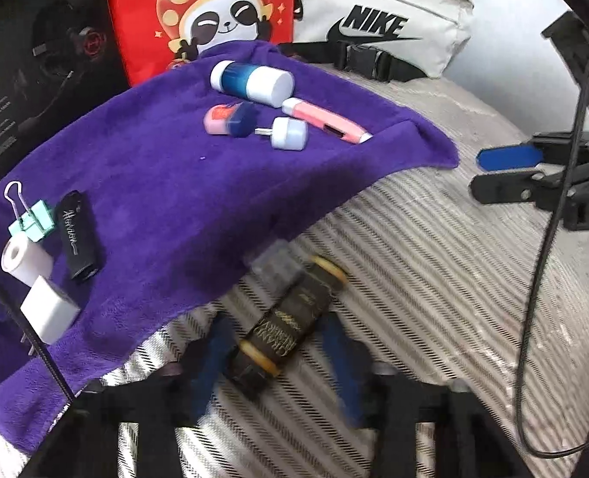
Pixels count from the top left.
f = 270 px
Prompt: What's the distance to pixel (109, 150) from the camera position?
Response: ~7.3 in.

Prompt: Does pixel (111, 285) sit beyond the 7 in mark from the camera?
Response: No.

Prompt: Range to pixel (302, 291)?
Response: ~4.8 in.

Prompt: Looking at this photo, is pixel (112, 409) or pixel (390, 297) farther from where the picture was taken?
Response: Pixel (390, 297).

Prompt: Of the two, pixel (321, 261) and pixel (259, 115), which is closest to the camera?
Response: Pixel (321, 261).

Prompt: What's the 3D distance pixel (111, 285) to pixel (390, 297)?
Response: ~6.2 in.

